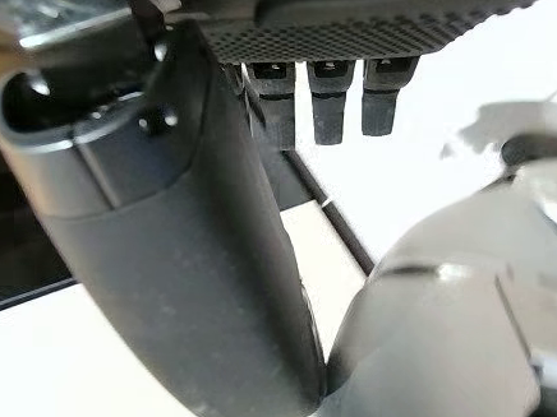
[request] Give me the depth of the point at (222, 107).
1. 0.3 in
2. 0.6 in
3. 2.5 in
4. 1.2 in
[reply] 3. 2.5 in
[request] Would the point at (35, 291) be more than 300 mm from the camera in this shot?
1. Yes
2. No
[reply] 1. Yes
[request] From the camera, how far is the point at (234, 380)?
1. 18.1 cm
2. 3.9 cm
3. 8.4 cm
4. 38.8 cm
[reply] 3. 8.4 cm
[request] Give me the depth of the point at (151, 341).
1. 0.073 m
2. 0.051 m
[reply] 1. 0.073 m
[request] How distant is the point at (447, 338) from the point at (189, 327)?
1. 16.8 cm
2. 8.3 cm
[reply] 2. 8.3 cm
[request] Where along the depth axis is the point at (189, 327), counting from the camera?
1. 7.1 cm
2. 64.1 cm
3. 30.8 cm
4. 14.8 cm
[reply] 1. 7.1 cm
